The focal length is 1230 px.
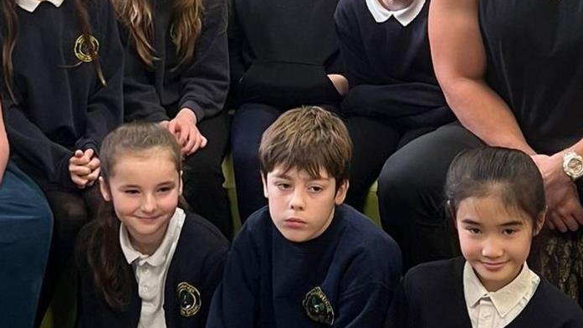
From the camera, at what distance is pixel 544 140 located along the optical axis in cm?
270

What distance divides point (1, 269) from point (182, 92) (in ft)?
2.67

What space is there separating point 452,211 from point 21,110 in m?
1.20

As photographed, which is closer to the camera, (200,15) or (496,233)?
(496,233)

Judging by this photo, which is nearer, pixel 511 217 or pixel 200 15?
pixel 511 217

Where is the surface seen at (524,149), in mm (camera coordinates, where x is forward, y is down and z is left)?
(2638, -32, -504)

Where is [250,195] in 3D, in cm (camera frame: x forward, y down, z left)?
(296, 8, 10)

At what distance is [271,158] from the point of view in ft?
7.18

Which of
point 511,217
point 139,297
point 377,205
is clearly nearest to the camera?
point 511,217

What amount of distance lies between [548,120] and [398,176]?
36 centimetres

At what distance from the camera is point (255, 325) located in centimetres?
231

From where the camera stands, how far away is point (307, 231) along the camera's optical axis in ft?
7.11

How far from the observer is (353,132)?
2975 millimetres

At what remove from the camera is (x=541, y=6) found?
2.64 metres

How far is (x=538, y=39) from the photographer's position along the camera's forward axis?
2.65 m

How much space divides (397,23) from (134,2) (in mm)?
650

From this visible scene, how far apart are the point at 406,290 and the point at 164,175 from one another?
529mm

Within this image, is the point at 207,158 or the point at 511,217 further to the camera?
the point at 207,158

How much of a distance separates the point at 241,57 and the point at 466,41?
2.54 feet

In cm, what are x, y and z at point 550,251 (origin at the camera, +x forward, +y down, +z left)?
(269, 19, -57)

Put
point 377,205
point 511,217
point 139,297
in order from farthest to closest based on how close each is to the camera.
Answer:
point 377,205 > point 139,297 > point 511,217

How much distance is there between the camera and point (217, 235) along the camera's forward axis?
2450mm

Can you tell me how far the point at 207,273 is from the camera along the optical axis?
2390mm
